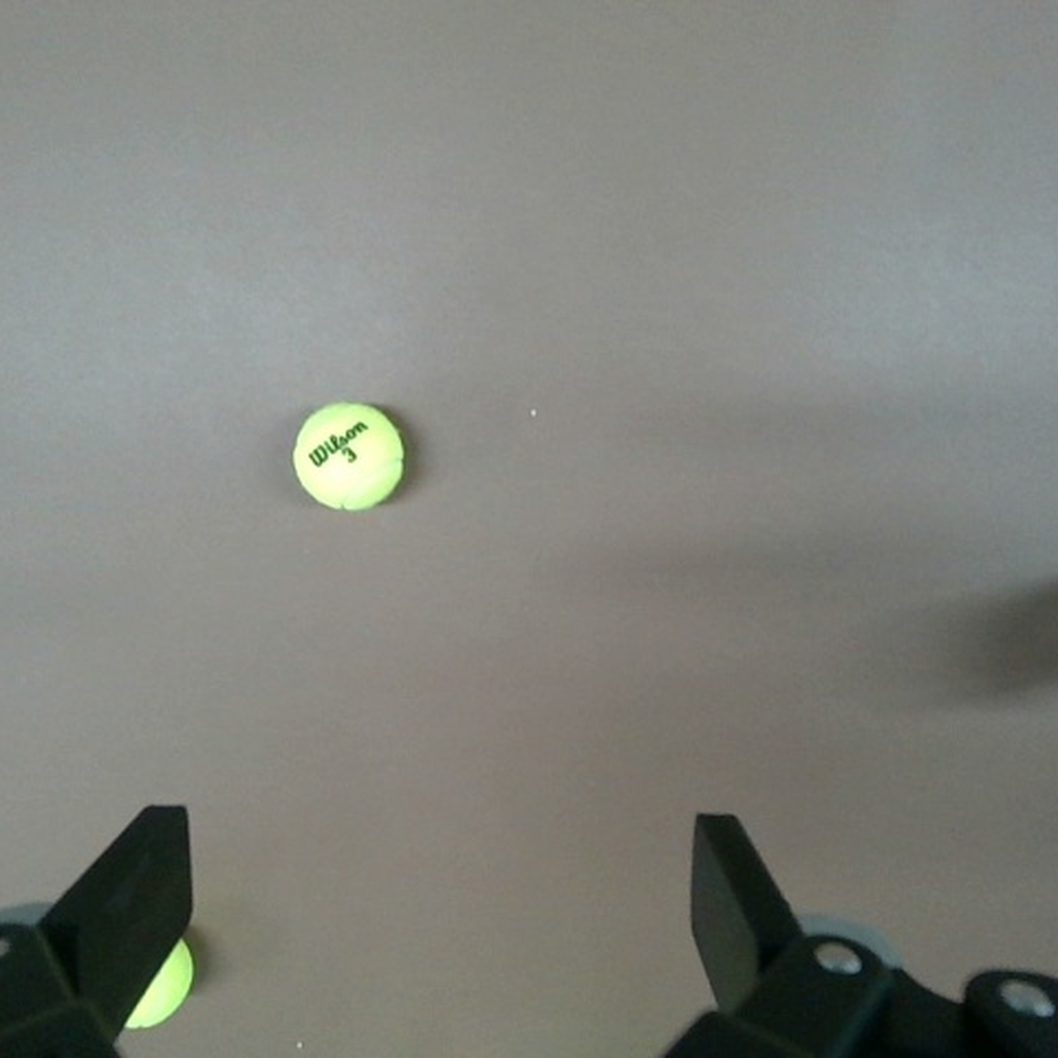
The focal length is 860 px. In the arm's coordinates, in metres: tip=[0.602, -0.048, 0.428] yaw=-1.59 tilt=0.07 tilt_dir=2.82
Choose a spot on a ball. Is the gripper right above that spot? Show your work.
Ball: at (349, 457)
Spot straight below the gripper: (494, 531)
Offset right in the picture ~ -0.086 m
Offset up in the picture ~ 0.056 m
Picture right, in the arm's axes = (cos(yaw), sin(yaw)) = (cos(-1.59), sin(-1.59)) = (-0.019, -1.000)
Picture up, in the arm's axes = (-sin(yaw), cos(yaw)) = (1.000, -0.019)
Move = offset right * picture right + offset up * picture up = -0.086 * (-0.019, -1.000) + 0.056 * (1.000, -0.019) = (0.058, 0.085) m
Goal = tip + move = (0.602, -0.048) + (0.058, 0.085) = (0.660, 0.037) m
Distance to move = sqrt(0.058**2 + 0.085**2) = 0.103 m
Lined up (within 0.02 m)? 0.103 >= 0.02, so no
